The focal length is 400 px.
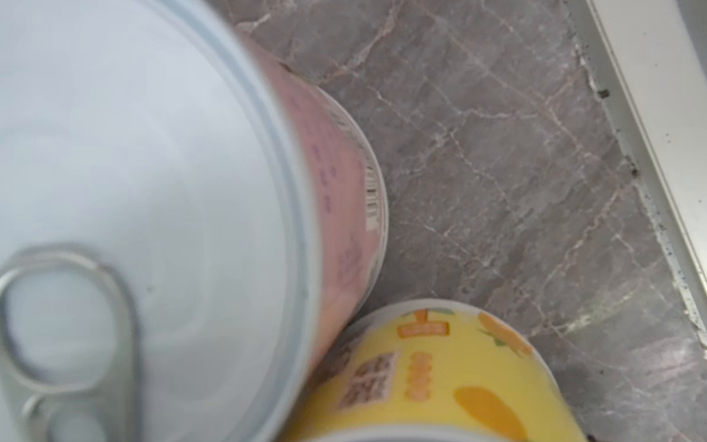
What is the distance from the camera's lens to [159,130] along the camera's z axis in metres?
0.054

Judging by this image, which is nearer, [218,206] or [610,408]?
[218,206]

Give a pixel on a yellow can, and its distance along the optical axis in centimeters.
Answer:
(440, 381), 6.1 centimeters

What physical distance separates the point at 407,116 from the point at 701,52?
8.7cm

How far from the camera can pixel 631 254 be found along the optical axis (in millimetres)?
96

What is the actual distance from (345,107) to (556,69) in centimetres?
5.5

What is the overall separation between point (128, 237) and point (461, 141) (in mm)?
77

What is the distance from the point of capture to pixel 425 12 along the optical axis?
104 mm

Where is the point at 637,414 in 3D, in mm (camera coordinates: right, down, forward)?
(78, 50, 98)

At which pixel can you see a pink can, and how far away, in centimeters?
(59, 146), 5.7 centimeters

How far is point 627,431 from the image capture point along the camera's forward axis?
9.9 centimetres

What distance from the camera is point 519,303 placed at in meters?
0.103

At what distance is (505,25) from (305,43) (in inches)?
2.03

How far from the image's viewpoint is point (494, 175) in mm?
102

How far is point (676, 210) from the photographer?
0.348ft

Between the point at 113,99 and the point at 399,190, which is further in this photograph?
the point at 399,190

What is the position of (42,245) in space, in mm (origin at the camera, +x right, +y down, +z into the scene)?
(-40, 3, 60)

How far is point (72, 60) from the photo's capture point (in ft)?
0.181

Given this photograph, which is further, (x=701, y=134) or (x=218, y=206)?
(x=701, y=134)
